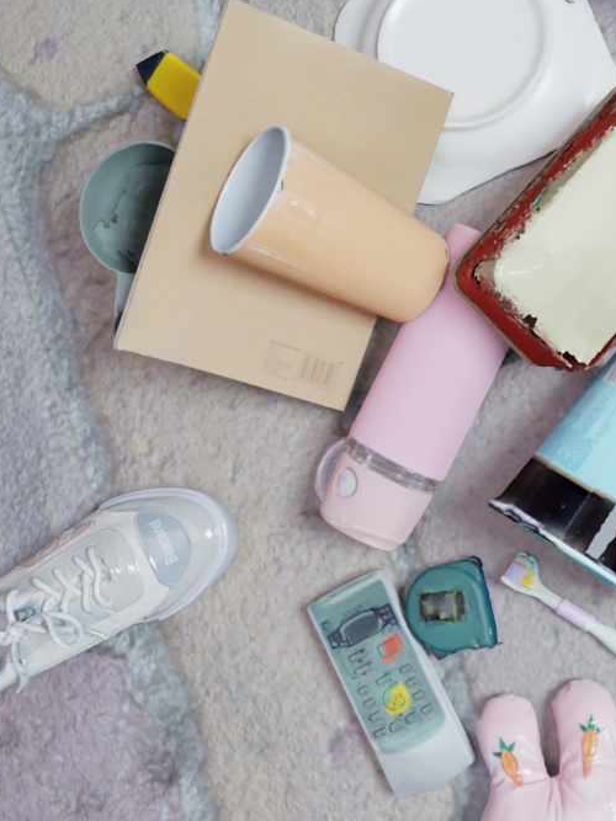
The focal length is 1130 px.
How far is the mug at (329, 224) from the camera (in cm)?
64.9
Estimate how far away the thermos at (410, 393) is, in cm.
69.8
